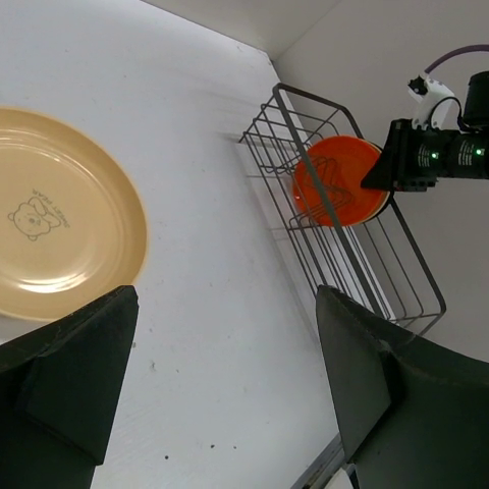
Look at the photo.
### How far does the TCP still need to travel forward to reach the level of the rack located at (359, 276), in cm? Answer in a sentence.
Along where the gripper points, the separation between its tips and the rack located at (359, 276) is 20.8 cm.

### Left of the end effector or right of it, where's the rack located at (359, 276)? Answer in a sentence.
Relative to the end effector, the rack located at (359, 276) falls on the right.

